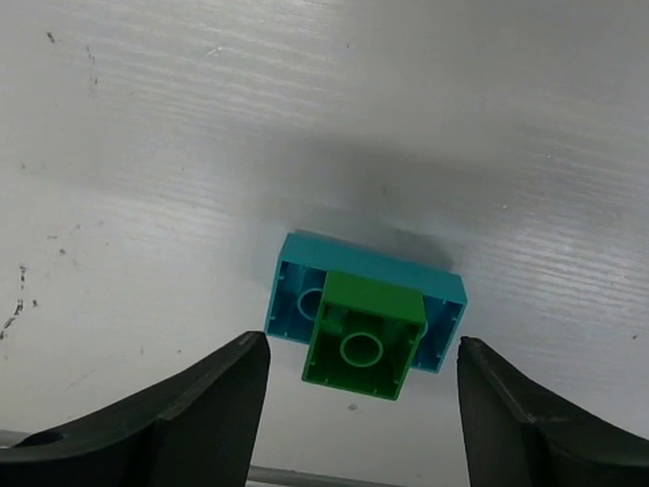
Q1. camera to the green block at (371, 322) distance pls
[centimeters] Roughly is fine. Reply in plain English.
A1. The green block at (371, 322) appears at a camera distance of 16 centimeters.

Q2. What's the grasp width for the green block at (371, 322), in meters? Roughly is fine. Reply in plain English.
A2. In reality, the green block at (371, 322) is 0.03 meters wide.

